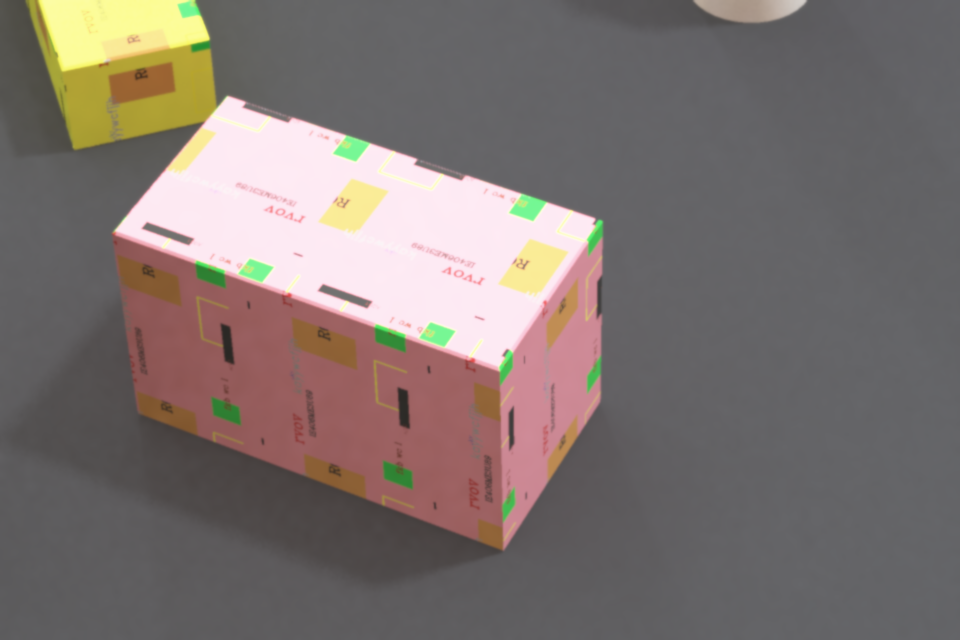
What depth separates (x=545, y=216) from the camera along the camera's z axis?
0.888m

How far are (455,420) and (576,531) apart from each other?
0.061 metres

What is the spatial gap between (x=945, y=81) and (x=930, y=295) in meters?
0.103

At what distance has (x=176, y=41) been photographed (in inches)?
39.71

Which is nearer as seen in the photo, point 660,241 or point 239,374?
point 239,374

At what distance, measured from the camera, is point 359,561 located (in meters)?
0.900

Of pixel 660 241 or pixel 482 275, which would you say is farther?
pixel 660 241

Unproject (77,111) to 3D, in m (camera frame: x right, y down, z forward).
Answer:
(-0.132, -0.068, 1.014)

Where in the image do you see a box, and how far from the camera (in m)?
[363,318], 0.861 m

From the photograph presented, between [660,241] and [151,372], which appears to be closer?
[151,372]

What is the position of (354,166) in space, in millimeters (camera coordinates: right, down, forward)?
(-37, -45, 904)

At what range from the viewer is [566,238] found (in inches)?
34.70

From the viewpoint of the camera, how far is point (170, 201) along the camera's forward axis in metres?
0.895

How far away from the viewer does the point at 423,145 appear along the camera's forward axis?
40.36 inches

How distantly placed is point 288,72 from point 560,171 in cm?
10.5

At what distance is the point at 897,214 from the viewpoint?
99.8cm

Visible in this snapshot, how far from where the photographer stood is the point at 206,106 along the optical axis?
40.54 inches

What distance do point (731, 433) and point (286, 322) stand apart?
14.6 cm
